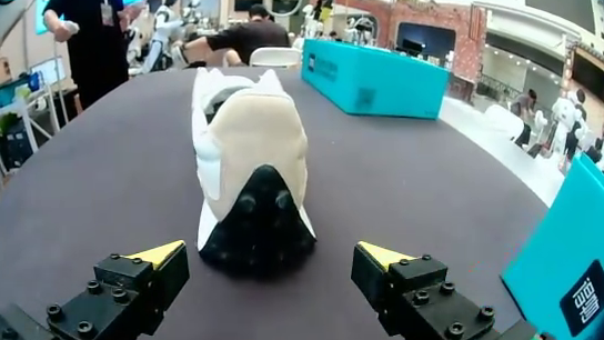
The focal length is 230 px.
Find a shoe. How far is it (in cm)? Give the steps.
Location: (257, 232)
Edge pixels: (198, 173), (306, 169)
Size in pixels = √((306 - 198)² + (173 - 169)²) = 108 px
True size ≈ 6.8 cm
Distance = focal length · true size / size in pixels = 230 · 6.8 / 108 = 14.5 cm
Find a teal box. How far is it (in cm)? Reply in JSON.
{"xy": [370, 81], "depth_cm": 43.6}
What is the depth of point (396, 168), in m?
0.294
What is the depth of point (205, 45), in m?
1.745
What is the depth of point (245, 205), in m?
0.127
